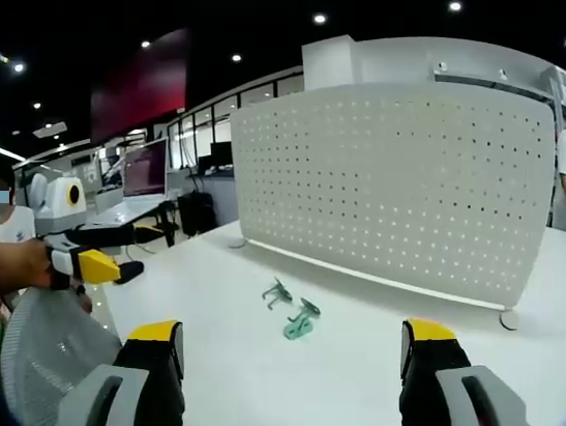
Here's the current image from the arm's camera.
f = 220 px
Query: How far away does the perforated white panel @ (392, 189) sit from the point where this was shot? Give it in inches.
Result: Its depth is about 13.1 inches.
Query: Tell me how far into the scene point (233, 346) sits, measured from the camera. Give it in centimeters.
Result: About 26.9 centimeters.
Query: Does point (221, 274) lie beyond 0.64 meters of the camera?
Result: no
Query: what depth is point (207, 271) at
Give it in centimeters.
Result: Approximately 48.0 centimeters.
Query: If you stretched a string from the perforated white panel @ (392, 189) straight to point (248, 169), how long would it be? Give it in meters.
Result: About 0.351 meters, straight-line.
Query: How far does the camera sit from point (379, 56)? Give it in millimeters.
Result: It's about 2089 millimeters away.
